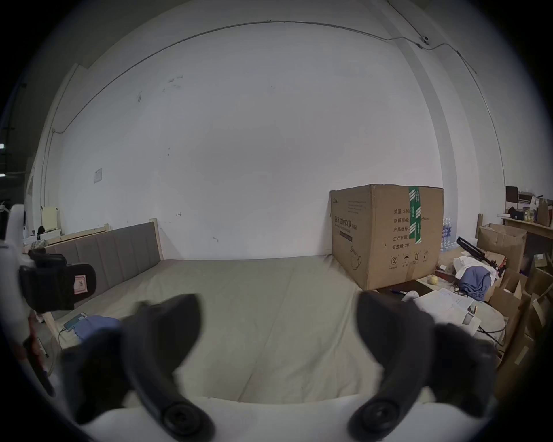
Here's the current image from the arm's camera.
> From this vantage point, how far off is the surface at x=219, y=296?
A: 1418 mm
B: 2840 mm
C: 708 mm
C
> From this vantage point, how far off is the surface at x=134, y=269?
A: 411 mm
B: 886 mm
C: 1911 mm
B
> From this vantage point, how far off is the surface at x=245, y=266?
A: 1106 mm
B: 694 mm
A
